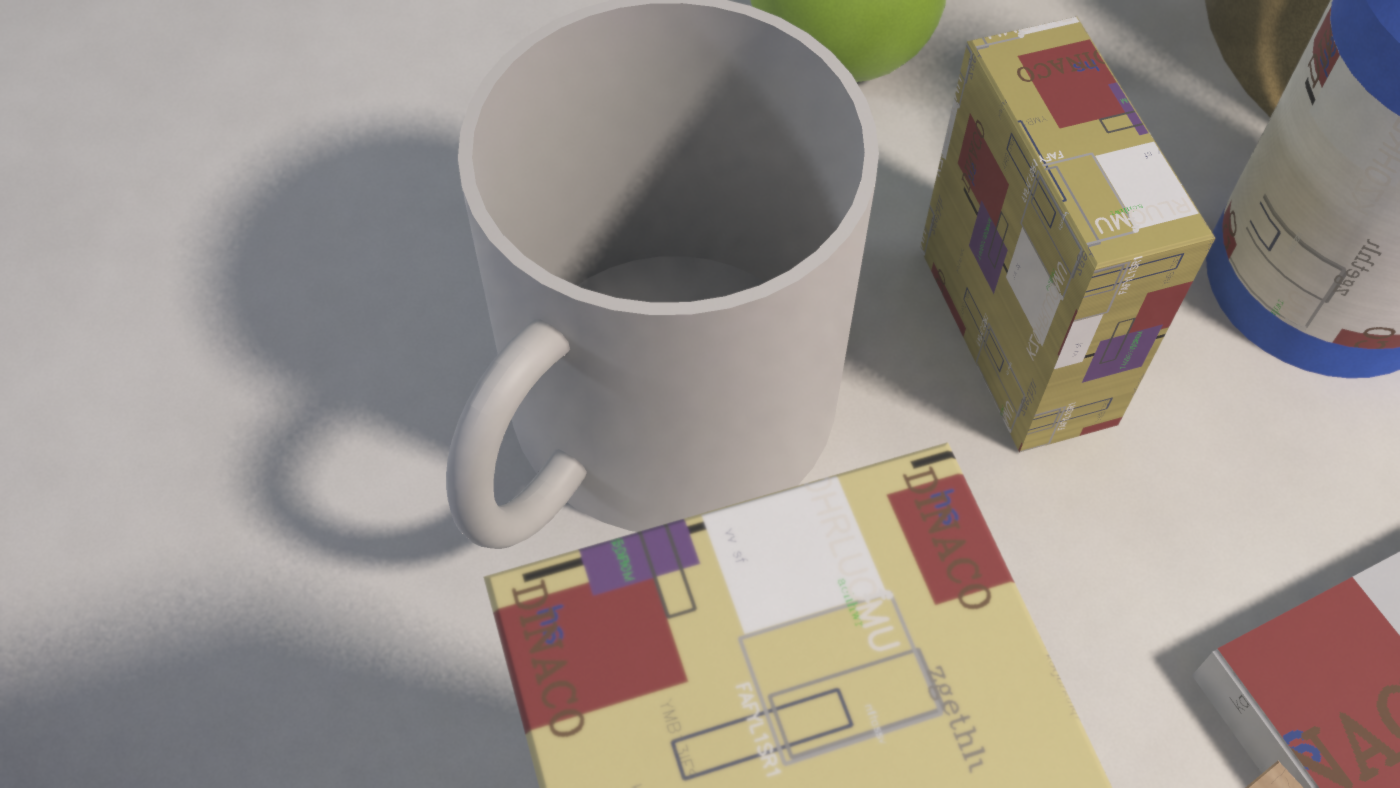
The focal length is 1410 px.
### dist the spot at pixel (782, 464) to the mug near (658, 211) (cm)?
8.3 cm

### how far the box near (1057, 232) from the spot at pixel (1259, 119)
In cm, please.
15.9 cm

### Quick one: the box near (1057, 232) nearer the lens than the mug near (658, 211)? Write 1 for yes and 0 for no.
1

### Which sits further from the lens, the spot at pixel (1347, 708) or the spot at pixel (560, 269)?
the spot at pixel (560, 269)

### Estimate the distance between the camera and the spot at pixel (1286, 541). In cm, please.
36.4 cm

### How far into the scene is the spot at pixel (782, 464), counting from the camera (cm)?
35.1 cm

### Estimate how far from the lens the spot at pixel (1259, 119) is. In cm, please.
43.9 cm

